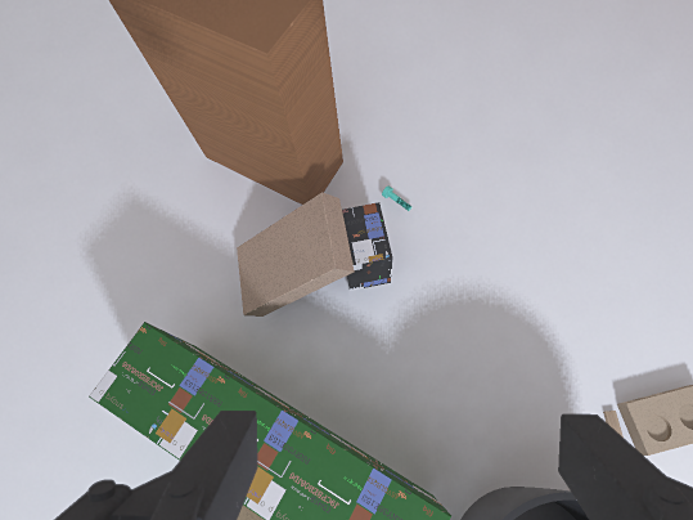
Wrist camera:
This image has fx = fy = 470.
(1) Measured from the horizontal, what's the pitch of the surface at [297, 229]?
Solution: 40°.
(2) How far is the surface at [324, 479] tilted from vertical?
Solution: 90°.
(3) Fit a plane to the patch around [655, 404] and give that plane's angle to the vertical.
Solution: 89°.
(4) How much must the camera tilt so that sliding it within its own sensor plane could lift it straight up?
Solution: 70°.
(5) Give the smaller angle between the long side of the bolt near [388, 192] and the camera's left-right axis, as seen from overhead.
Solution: 42°.
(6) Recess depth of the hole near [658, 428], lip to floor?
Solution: 5 mm.
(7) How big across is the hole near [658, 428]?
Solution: 18 mm.
